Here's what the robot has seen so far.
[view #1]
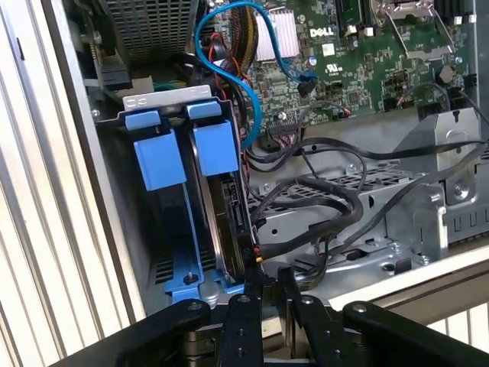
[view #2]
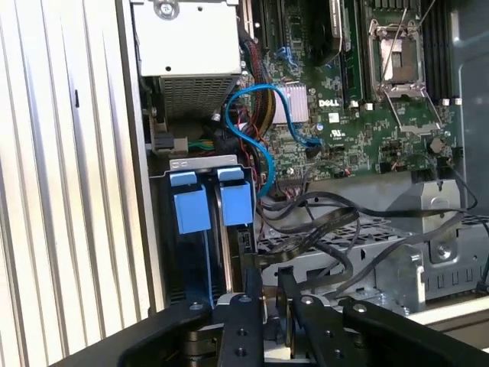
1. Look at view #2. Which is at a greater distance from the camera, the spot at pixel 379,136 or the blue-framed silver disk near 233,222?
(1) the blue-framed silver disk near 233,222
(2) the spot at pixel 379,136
2
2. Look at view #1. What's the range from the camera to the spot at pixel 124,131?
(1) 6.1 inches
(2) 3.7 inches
1
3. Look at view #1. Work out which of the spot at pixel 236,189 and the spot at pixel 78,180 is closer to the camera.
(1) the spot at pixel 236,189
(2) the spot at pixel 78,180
1
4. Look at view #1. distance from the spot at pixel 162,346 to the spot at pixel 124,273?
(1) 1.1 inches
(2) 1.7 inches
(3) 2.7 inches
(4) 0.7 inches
3
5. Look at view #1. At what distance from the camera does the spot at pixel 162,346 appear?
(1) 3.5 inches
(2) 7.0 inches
1
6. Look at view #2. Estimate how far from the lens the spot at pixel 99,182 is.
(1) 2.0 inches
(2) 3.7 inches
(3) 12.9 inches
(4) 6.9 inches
3
